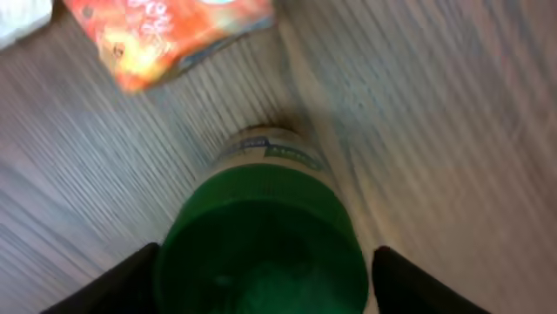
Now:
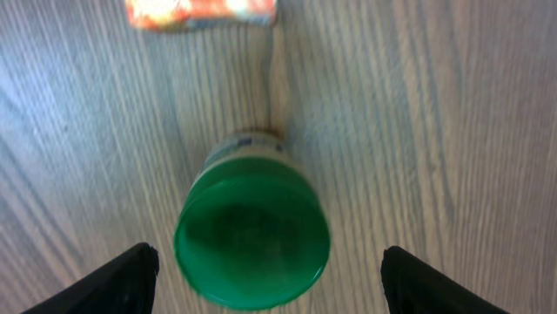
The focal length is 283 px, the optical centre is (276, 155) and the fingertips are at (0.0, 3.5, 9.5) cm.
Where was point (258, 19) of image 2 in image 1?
[256, 24]
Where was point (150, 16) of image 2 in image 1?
[139, 75]
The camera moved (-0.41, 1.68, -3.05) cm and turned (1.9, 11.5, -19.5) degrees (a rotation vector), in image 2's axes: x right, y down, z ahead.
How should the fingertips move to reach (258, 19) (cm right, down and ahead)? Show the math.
Same point in image 1: (256, 24)
Lens distortion: small
With the camera's turn undone = (256, 24) rotated by (-1.9, -11.5, 19.5) degrees = (244, 24)
Disparity in x = 244 - 258 = -14 px
Pixels from centre = 244 - 276 = -32 px
Depth = (focal length * move right - pixels from centre * move ahead) / disparity = (283 * (-0.41) - (-32) * (-3.05)) / (-14) = (-116.03 - 97.6) / (-14) = -213.63 / (-14) = 15.3 cm
Right of the camera = (x - centre x) * depth / focal length = (258 - 276) * 15.3 / 283 = -1.0 cm
Down from the camera = (y - centre y) * depth / focal length = (19 - 155) * 15.3 / 283 = -7.4 cm
Offset = (right, down, depth) - fingertips = (-1.0, -7.4, 15.3) - (0.0, 3.5, 9.5) = (-1.0, -10.9, 5.8) cm
Between the fingers? no
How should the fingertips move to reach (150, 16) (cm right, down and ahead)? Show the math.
Same point in image 1: (139, 75)
Lens distortion: small
With the camera's turn undone = (139, 75) rotated by (-1.9, -11.5, 19.5) degrees = (103, 21)
Disparity in x = 103 - 150 = -47 px
Pixels from centre = 103 - 276 = -173 px
Depth = (focal length * move right - pixels from centre * move ahead) / disparity = (283 * (-0.41) - (-173) * (-3.05)) / (-47) = (-116.03 - 527.65) / (-47) = -643.68 / (-47) = 13.7 cm
Right of the camera = (x - centre x) * depth / focal length = (150 - 276) * 13.7 / 283 = -6.1 cm
Down from the camera = (y - centre y) * depth / focal length = (16 - 155) * 13.7 / 283 = -6.7 cm
Offset = (right, down, depth) - fingertips = (-6.1, -6.7, 13.7) - (0.0, 3.5, 9.5) = (-6.1, -10.2, 4.2) cm
Between the fingers? no
